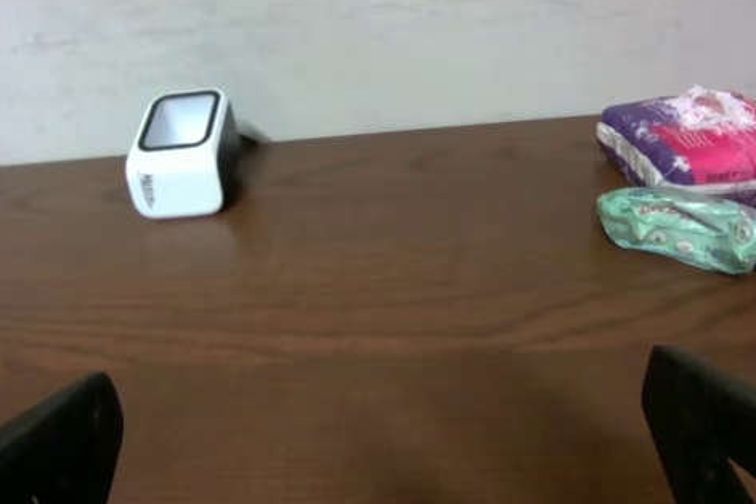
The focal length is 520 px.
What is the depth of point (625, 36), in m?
0.548
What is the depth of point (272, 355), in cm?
33.7
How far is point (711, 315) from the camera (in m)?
0.322
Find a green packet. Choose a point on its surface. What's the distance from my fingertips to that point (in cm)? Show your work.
Where the fingertips would meet: pixel (364, 407), depth: about 9.5 cm
Green packet: pixel (700, 228), depth: about 34.9 cm
Forward = object depth - fingertip depth = 34.9 - 9.5 = 25.4 cm
Right of the fingertips: about 22.6 cm
Down from the fingertips: about -2.6 cm
Straight-line distance = sqrt(forward^2 + right^2 + down^2) = sqrt(25.4^2 + 22.6^2 + (-2.6)^2) = 34.1 cm
